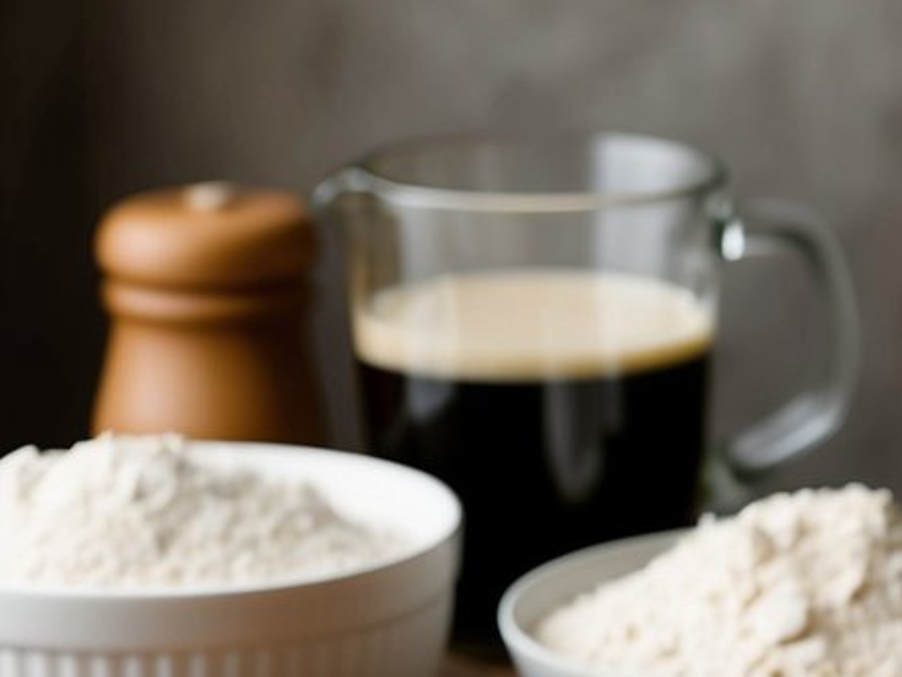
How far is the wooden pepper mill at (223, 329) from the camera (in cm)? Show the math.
Endpoints: (209, 183), (209, 440)
Real size ~ 6.2 cm
Size in the image = 440 - 183 = 257 px
Focal length ~ 4020 px
Depth = focal length * real size / size in the image = 4020 * 6.2 / 257 = 97.0 cm
